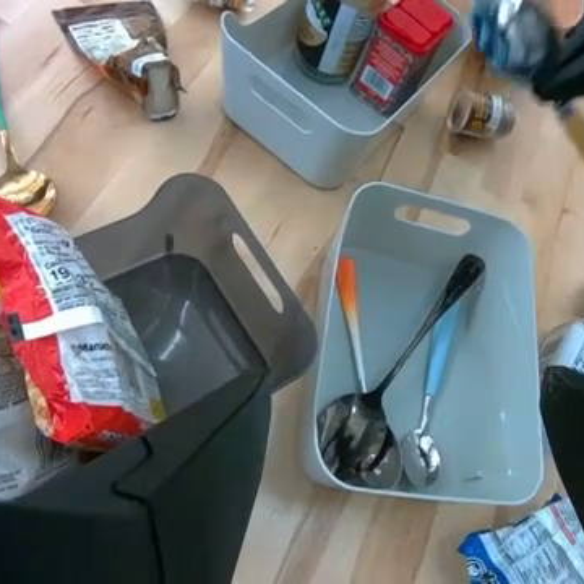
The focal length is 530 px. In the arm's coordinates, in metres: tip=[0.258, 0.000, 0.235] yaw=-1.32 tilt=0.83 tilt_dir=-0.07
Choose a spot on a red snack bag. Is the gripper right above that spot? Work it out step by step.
Red snack bag: at (93, 395)
Where the gripper would land: (244, 485)
Gap right in the image ~ -0.078 m
Gap up in the image ~ 0.022 m
Image right, in the arm's axes = (cos(yaw), sin(yaw)) = (cos(-1.32), sin(-1.32)) = (0.248, -0.969)
Image up, in the arm's axes = (-sin(yaw), cos(yaw)) = (0.969, 0.248)
Move = gap right * image right + gap up * image up = -0.078 * (0.248, -0.969) + 0.022 * (0.969, 0.248) = (0.002, 0.081) m
Goal = tip + move = (0.258, 0.000) + (0.002, 0.081) = (0.260, 0.081) m
Length of the move = sqrt(0.002**2 + 0.081**2) = 0.081 m
Lined up (within 0.02 m)? 0.081 >= 0.02, so no
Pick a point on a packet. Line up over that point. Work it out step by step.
Packet: at (115, 31)
Where the gripper would land: (244, 485)
Gap right in the image ~ -0.137 m
Gap up in the image ~ 0.344 m
Image right, in the arm's axes = (cos(yaw), sin(yaw)) = (cos(-1.32), sin(-1.32)) = (0.248, -0.969)
Image up, in the arm's axes = (-sin(yaw), cos(yaw)) = (0.969, 0.248)
Move = gap right * image right + gap up * image up = -0.137 * (0.248, -0.969) + 0.344 * (0.969, 0.248) = (0.299, 0.218) m
Goal = tip + move = (0.258, 0.000) + (0.299, 0.218) = (0.557, 0.218) m
Length of the move = sqrt(0.299**2 + 0.218**2) = 0.370 m
Lined up to begin with (within 0.02 m)? 0.370 >= 0.02, so no
